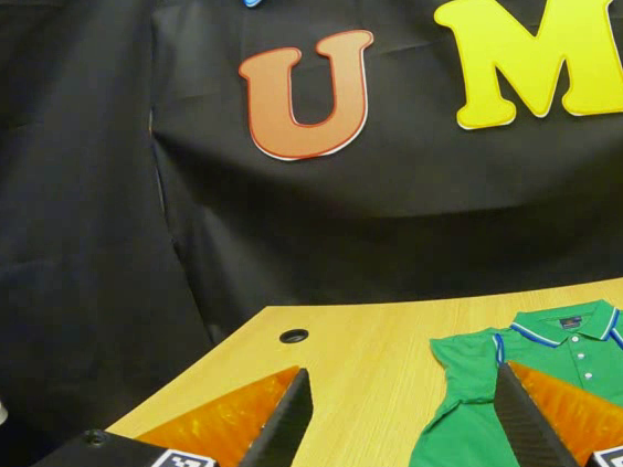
Which is further into the scene, the surface at (150, 338) or the surface at (355, 126)?
the surface at (150, 338)
I need to know: is the surface at (535, 27) over 110 cm from the camera? Yes or no?
no
So how far is the surface at (355, 126) from the surface at (234, 83)?
34.4 cm
nearer the camera? the surface at (234, 83) or the surface at (189, 431)
the surface at (189, 431)
I'd like the distance from the camera to the surface at (411, 120).
62.5 cm
Report the depth value at the surface at (598, 422).
6.3 cm
Compute the norm of the vector from the surface at (411, 120) to the surface at (598, 422).
65.1 cm
